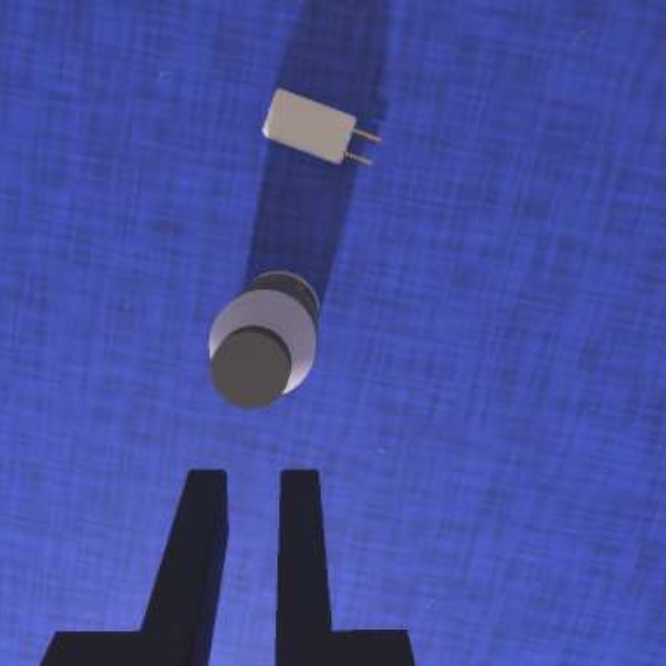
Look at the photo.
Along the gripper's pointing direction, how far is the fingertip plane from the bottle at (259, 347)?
0.085 m
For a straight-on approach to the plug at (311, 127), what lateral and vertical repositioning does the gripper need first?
0.020 m to the right; 0.091 m up
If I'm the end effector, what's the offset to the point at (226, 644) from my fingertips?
0.034 m to the left; 0.234 m down; 0.199 m forward
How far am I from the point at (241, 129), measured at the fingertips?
0.249 m
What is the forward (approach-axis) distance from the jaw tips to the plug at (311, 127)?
0.207 m
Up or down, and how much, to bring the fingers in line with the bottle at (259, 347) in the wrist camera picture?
0.012 m up
